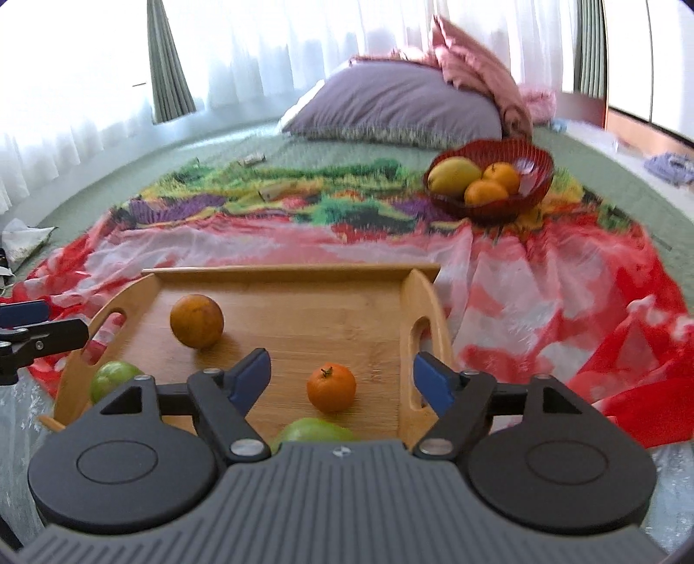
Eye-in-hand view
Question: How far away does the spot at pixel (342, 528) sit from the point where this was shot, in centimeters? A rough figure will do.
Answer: 4 cm.

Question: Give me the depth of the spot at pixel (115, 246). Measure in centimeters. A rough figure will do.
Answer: 50 cm.

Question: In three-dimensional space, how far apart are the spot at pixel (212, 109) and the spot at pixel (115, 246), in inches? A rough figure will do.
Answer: 55 in.

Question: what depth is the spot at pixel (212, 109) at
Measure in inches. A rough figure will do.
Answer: 61 in.

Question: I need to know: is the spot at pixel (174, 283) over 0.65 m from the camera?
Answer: No.

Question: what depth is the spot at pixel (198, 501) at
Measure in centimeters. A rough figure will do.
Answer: 4 cm.

